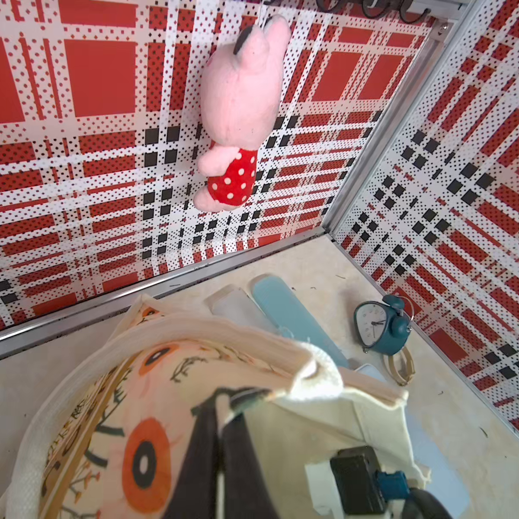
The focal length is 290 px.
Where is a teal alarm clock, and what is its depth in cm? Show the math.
Location: (382, 321)
Edges: (359, 336), (409, 316)
Span in the image = sqrt((409 - 359)**2 + (336 - 316)**2) = 54 px
Actual span ~ 9.2 cm
Depth = focal length * actual span / span in the image = 290 * 9.2 / 54 = 49.4 cm
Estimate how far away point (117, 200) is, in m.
0.433
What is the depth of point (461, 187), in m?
0.554
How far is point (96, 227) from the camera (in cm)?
44.8
